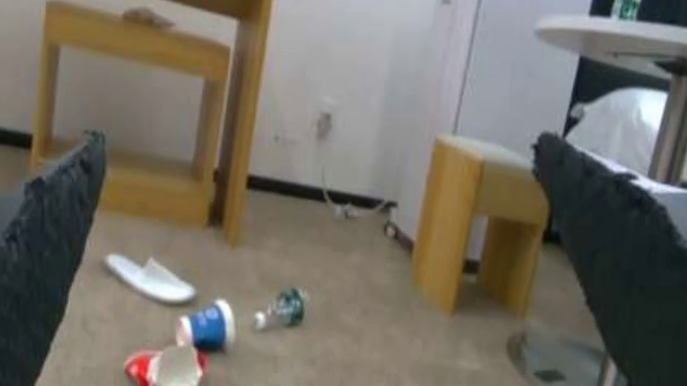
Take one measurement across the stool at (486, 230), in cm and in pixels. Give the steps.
Physical size ≈ 40.2 cm
Edge pixels: (420, 217), (541, 241)
Apparent size = √((541 − 420)² + (241 − 217)²) = 123 px
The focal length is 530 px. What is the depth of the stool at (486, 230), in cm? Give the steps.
Depth = focal length × physical size / apparent size = 530 × 40.2 / 123 = 173.2 cm
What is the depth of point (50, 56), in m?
1.651
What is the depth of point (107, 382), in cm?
98.3
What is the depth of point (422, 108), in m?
2.100
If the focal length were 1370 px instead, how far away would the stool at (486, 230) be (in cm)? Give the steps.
Depth = focal length × physical size / apparent size = 1370 × 40.2 / 123 = 447.8 cm
